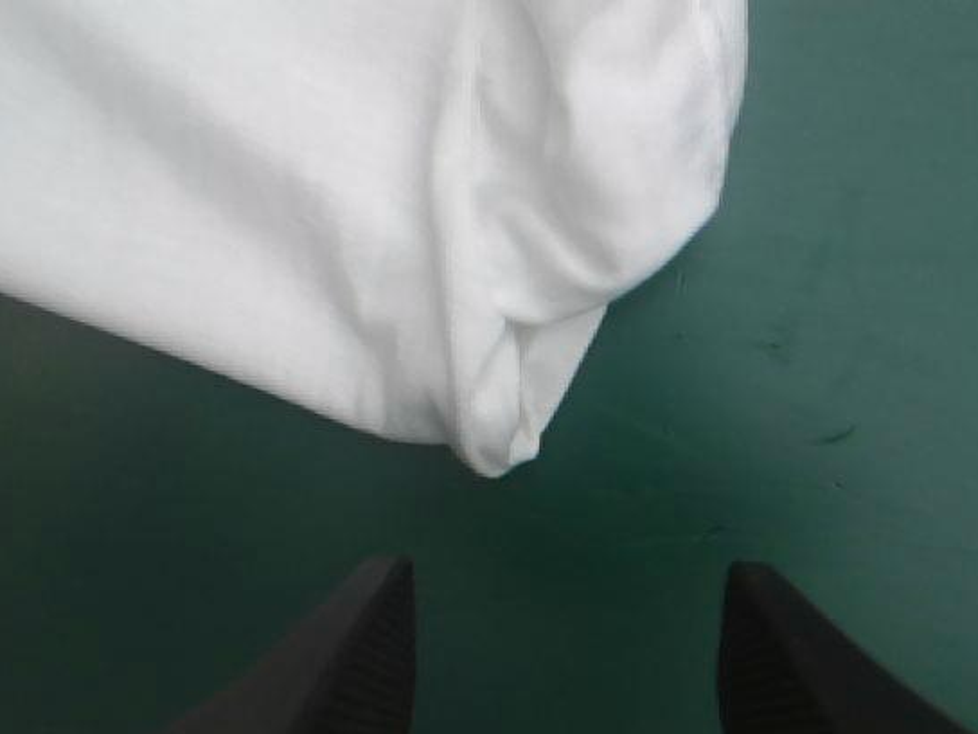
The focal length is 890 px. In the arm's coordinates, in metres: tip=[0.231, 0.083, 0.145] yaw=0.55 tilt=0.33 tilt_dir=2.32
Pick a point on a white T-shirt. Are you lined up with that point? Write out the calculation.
White T-shirt: at (376, 211)
Spot straight below the gripper: (583, 534)
Gap right in the picture ≈ -0.042 m
Gap up in the picture ≈ 0.064 m
Picture right, in the arm's axes = (cos(yaw), sin(yaw)) = (cos(0.55), sin(0.55)) = (0.853, 0.523)
Picture up, in the arm's axes = (-sin(yaw), cos(yaw)) = (-0.523, 0.853)
Move = gap right × picture right + gap up × picture up = -0.042 × (0.853, 0.523) + 0.064 × (-0.523, 0.853) = (-0.069, 0.033) m
Target = tip + move = (0.231, 0.083) + (-0.069, 0.033) = (0.162, 0.116) m
Distance to move = √((-0.069)² + 0.033²) = 0.076 m
Lined up (within 0.02 m)? 0.076 ≥ 0.02, so no
